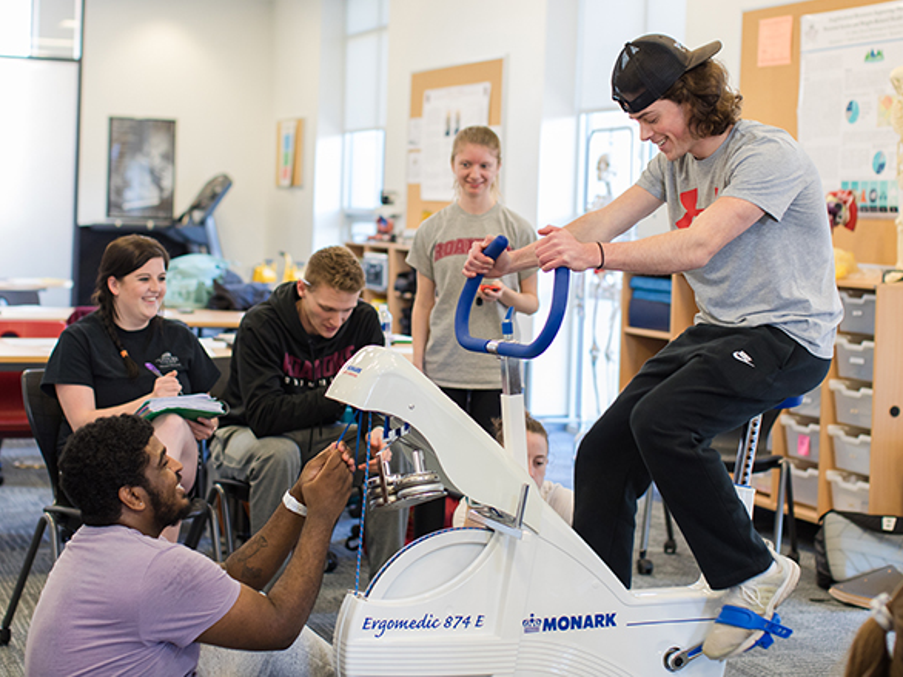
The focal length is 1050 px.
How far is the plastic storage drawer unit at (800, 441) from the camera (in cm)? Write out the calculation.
Endpoints: (801, 417), (801, 459)
Real size ~ 17.3 cm
Size in pixels = 459 - 417 = 42 px
Distance = focal length * real size / size in pixels = 1050 * 17.3 / 42 = 432.5 cm
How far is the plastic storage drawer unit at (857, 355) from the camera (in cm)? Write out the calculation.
Endpoints: (863, 339), (863, 380)
Real size ~ 15.8 cm
Size in pixels = 380 - 339 = 41 px
Distance = focal length * real size / size in pixels = 1050 * 15.8 / 41 = 404.6 cm
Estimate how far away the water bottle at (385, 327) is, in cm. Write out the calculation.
Endpoints: (382, 303), (389, 346)
Real size ~ 14.3 cm
Size in pixels = sqrt((389 - 382)**2 + (346 - 303)**2) = 44 px
Distance = focal length * real size / size in pixels = 1050 * 14.3 / 44 = 341.2 cm
